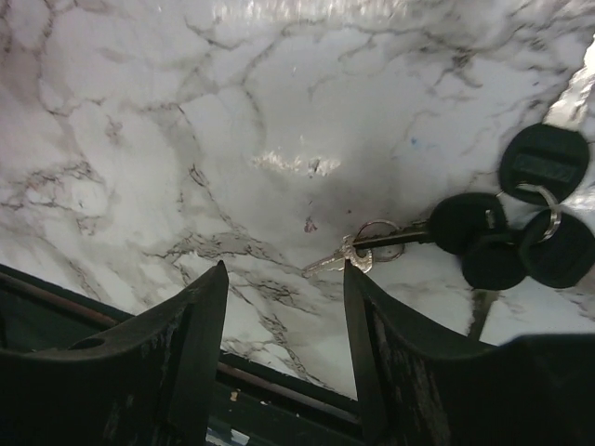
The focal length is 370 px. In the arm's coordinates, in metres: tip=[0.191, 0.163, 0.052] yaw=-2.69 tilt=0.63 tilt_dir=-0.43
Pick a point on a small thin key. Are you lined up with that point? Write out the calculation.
Small thin key: at (484, 297)
Spot straight below the gripper: (321, 235)
Offset right in the picture ≈ 0.077 m
Offset up in the picture ≈ -0.017 m
Picture right, in the arm's axes = (cos(yaw), sin(yaw)) = (cos(-2.69), sin(-2.69)) = (-0.900, -0.436)
Picture up, in the arm's axes = (-sin(yaw), cos(yaw)) = (0.436, -0.900)
Move = offset right × picture right + offset up × picture up = 0.077 × (-0.900, -0.436) + (-0.017) × (0.436, -0.900) = (-0.077, -0.018) m
Goal = tip + move = (0.191, 0.163) + (-0.077, -0.018) = (0.114, 0.145) m
Distance to move = √((-0.077)² + (-0.018)²) = 0.079 m
Lined up (within 0.02 m)? 0.079 ≥ 0.02, so no
